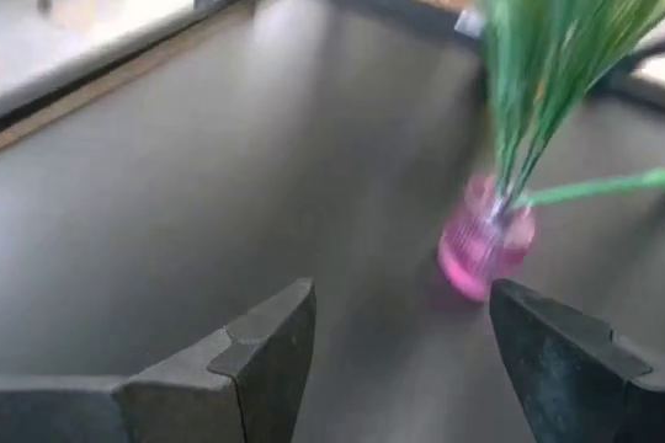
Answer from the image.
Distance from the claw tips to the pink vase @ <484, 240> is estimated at 6.8 inches.
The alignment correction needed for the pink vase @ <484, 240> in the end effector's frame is 2.6 inches right and 1.8 inches down.
